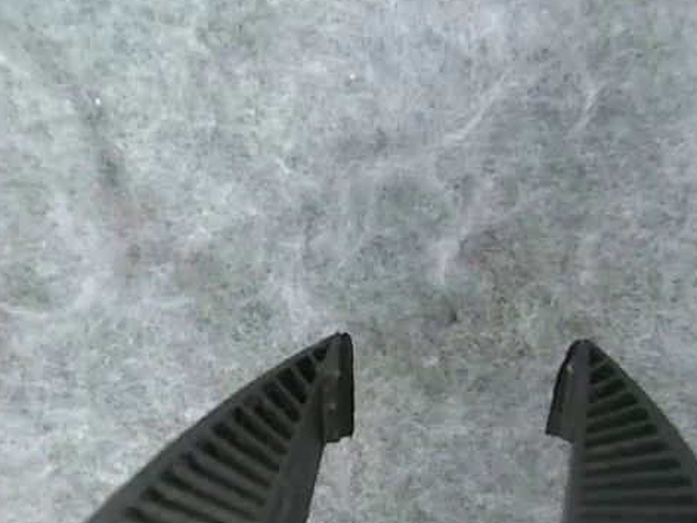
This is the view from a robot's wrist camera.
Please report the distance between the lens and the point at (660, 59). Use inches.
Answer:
About 5.9 inches.
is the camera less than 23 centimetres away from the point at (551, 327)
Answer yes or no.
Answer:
Yes.
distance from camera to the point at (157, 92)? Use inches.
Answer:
About 5.9 inches.
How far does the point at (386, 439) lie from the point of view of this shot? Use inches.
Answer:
About 6.0 inches.
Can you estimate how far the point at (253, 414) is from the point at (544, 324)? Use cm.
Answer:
About 7.7 centimetres.
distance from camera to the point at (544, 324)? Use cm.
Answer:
About 15.3 centimetres.
